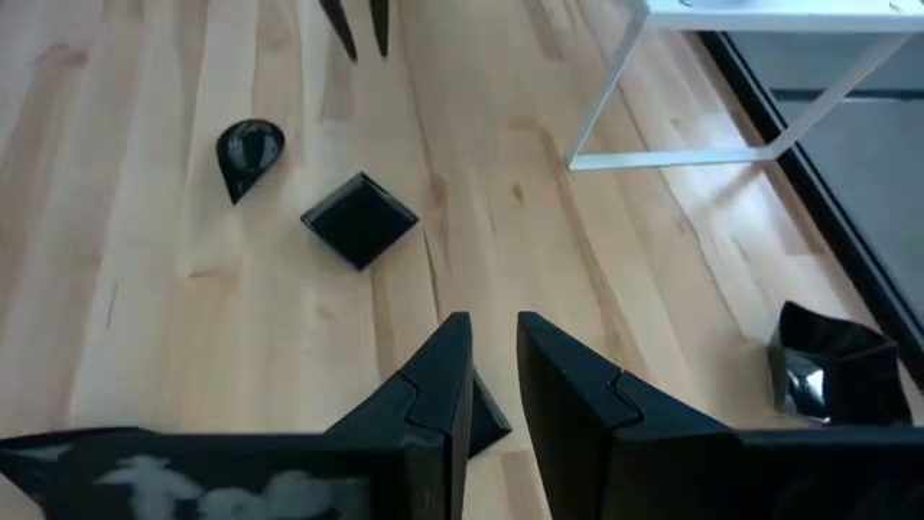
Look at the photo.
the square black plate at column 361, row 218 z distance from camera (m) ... 0.347
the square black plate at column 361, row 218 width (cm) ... 6.0
